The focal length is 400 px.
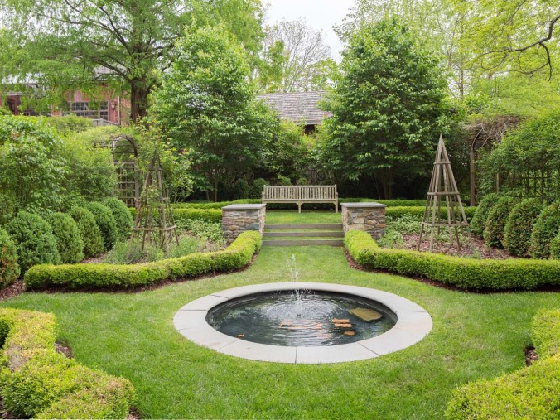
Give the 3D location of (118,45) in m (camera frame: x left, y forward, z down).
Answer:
(6.79, 16.83, -6.95)

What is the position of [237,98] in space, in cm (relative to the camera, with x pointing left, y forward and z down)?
(158, 1484, -410)

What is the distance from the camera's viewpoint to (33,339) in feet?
11.0

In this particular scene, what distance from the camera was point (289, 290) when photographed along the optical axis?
6160mm

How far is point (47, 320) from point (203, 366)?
1.68 meters

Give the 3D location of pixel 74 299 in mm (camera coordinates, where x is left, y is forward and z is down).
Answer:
(2866, 5573, 1250)

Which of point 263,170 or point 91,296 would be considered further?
point 263,170

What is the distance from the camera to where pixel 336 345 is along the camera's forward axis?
12.9 ft

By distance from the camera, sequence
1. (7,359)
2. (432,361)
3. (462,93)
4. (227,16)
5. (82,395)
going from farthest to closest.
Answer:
(462,93) → (227,16) → (432,361) → (7,359) → (82,395)

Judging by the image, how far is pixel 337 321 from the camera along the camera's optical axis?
4865 millimetres

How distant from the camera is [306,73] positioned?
29.1m

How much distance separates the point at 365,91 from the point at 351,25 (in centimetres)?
1355

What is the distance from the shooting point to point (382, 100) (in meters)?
13.7

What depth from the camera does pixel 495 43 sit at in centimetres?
1378

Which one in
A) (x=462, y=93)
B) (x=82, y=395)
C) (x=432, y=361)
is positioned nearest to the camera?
(x=82, y=395)

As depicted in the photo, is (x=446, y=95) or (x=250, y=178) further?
(x=250, y=178)

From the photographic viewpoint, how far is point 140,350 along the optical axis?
12.7 ft

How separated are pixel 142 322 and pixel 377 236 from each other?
6.65 metres

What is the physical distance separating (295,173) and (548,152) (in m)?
10.2

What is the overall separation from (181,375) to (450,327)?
2922 millimetres

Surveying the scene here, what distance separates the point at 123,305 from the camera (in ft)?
17.5

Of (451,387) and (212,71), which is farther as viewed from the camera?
(212,71)

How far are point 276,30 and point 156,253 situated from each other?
25.4 meters
